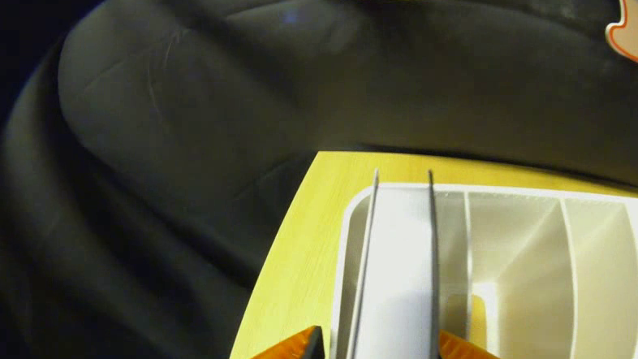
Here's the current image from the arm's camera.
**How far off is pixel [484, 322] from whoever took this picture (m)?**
0.205

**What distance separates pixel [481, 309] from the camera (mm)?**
218

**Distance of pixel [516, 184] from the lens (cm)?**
31.5

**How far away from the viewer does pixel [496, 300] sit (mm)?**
216

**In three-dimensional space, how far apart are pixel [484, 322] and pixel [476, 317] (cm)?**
1.3

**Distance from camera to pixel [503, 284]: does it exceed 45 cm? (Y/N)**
N

